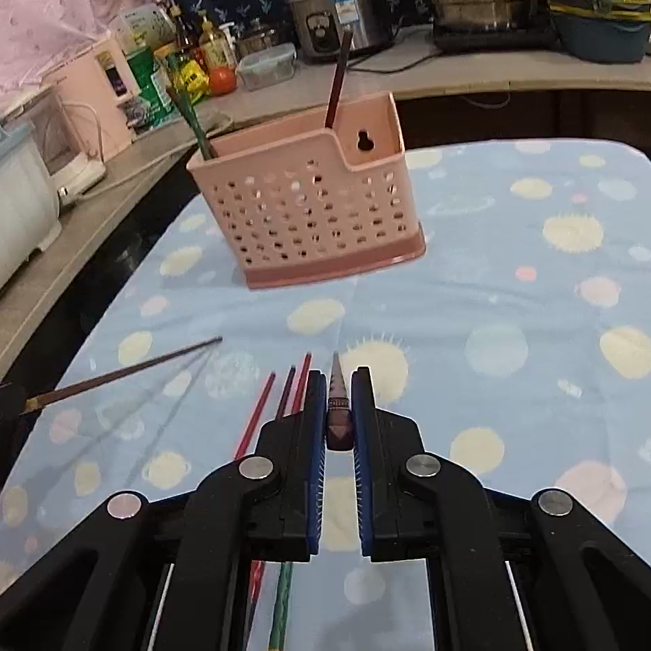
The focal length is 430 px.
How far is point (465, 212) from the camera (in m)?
0.435
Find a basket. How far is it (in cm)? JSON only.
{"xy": [309, 203], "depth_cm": 36.4}
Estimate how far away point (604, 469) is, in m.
0.206
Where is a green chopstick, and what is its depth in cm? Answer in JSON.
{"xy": [282, 610], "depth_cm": 19.5}
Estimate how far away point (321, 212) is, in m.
0.370
